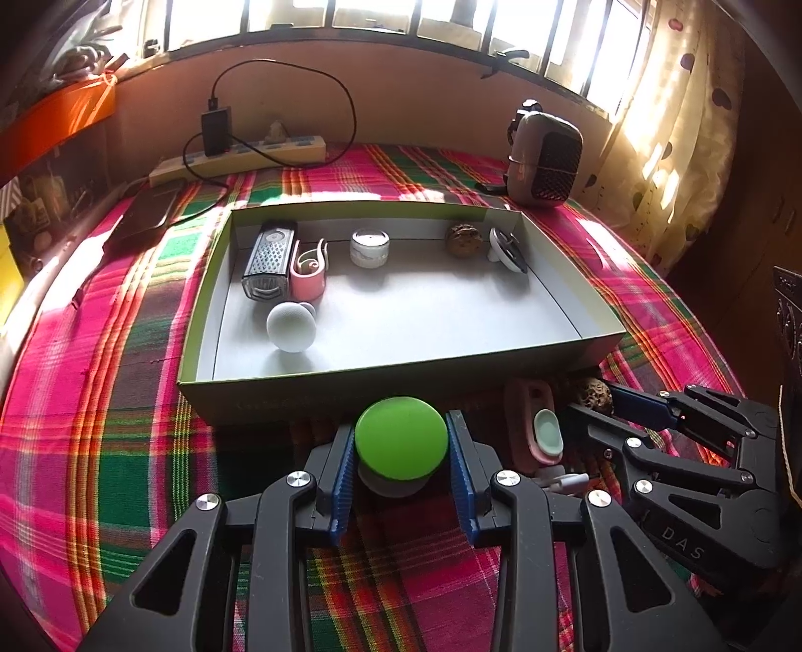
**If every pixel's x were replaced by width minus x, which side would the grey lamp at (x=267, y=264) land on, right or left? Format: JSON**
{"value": "right"}

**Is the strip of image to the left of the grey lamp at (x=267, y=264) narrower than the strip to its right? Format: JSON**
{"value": "yes"}

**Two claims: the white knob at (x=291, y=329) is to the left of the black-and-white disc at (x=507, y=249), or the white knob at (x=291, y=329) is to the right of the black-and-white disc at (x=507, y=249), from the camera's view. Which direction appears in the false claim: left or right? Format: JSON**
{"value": "right"}

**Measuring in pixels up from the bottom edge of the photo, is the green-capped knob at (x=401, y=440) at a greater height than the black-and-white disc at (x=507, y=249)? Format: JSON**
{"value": "no"}

